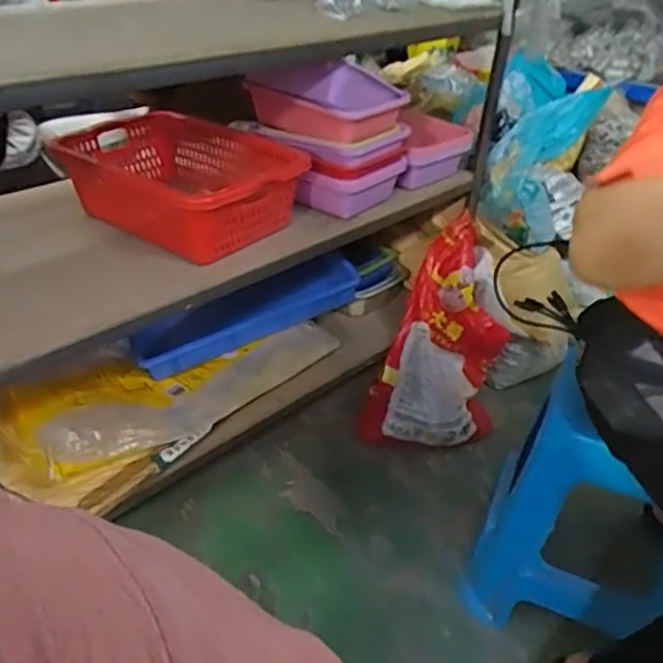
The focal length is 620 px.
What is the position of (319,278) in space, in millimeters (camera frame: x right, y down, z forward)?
(-27, -123, 1423)

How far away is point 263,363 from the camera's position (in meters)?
1.378

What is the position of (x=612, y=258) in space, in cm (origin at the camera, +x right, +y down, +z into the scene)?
(24.7, -6.4, 54.3)

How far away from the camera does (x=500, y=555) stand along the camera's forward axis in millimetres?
1090

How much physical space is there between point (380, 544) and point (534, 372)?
682 millimetres

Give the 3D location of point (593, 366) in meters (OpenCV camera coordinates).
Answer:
(0.352, 0.047, 0.829)

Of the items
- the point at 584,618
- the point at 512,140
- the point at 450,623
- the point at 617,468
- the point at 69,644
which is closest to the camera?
the point at 69,644

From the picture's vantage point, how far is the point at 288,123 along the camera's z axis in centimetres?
121.9

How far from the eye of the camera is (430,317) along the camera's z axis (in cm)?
158.2

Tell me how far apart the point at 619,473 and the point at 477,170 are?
0.876 m

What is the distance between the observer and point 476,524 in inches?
50.20

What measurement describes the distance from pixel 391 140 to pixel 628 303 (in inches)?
24.43

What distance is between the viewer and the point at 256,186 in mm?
1054

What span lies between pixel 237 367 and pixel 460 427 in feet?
1.855

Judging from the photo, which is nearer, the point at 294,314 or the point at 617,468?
the point at 617,468

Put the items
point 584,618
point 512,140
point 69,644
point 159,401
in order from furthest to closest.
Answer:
point 512,140
point 159,401
point 584,618
point 69,644

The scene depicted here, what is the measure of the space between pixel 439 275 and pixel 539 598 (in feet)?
2.631

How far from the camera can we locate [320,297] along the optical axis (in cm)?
144.4

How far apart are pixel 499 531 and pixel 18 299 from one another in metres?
0.903

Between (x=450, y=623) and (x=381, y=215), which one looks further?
(x=381, y=215)

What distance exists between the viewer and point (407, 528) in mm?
1335

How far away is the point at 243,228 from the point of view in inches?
43.31

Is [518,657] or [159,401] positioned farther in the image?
[159,401]
